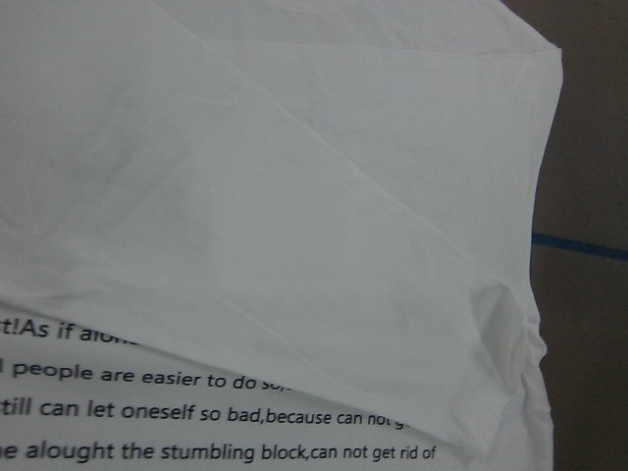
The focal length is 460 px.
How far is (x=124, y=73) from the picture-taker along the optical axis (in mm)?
276

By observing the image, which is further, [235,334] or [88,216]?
[235,334]

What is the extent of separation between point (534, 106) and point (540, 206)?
89 mm

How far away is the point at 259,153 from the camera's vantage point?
0.304 metres

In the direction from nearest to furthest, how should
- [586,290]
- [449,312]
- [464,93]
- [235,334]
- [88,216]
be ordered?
[88,216] → [235,334] → [449,312] → [464,93] → [586,290]

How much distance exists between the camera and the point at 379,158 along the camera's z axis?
13.34 inches

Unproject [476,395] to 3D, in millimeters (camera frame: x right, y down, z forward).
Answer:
(123, 120, 348)

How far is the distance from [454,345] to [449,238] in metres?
0.081

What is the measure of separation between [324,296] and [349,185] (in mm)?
81

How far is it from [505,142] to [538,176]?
43 millimetres

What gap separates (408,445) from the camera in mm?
324

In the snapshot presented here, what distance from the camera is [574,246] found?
41.3 centimetres

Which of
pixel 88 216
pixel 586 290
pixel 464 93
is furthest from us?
pixel 586 290

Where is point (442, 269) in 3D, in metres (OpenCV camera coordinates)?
(0.097, 0.024, 0.348)

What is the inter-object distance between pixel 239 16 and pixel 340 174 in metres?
0.127

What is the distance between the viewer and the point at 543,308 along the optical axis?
39.1cm

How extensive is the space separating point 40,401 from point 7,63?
187 millimetres

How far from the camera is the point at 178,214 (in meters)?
0.279

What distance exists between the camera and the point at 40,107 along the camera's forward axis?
0.841ft

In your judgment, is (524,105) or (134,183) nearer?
(134,183)

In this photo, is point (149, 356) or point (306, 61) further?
point (306, 61)

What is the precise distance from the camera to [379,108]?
344 mm

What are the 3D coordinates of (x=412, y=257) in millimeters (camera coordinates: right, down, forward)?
(73, 14, 340)
